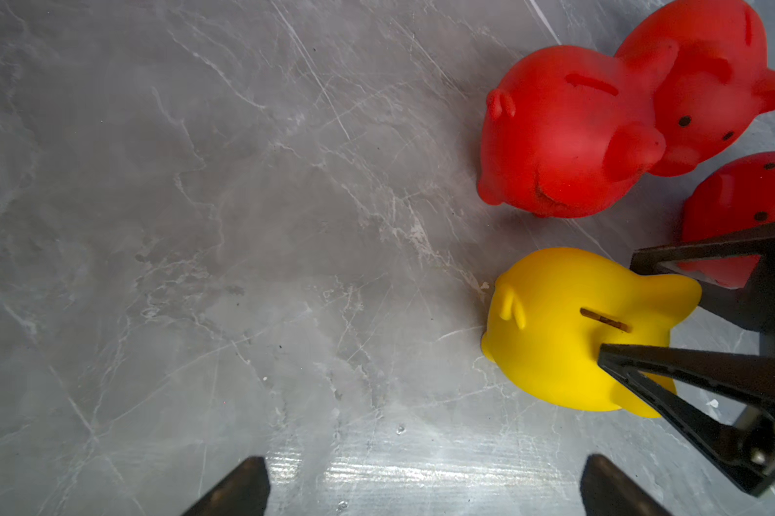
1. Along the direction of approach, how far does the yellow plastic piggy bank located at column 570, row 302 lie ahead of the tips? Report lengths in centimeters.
10.3
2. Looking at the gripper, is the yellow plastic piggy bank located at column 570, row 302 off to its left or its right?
right
